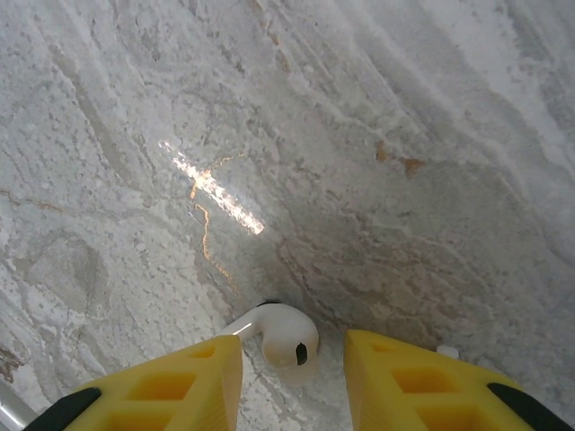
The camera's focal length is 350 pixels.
**Question:** Is the earbud at <286, 337> in front of the point at <135, 352>, as seen from the camera?
**Answer:** Yes

**Question:** Report the depth difference of the point at <274, 296> with respect to the point at <395, 417>. Measure in m.
**Answer:** 0.045

**Question:** i need the depth for the marble table at <377, 126>
Measure in m.
**Answer:** 0.080

**Question:** Roughly how far is the earbud at <286, 337> from the point at <274, 296> in the actual scene (m)?
**Answer:** 0.012

**Question:** Estimate, in the real 3D scene, the distance from the marble table at <377, 126> to the point at <482, 65>. Measure in m.
**Answer:** 0.024

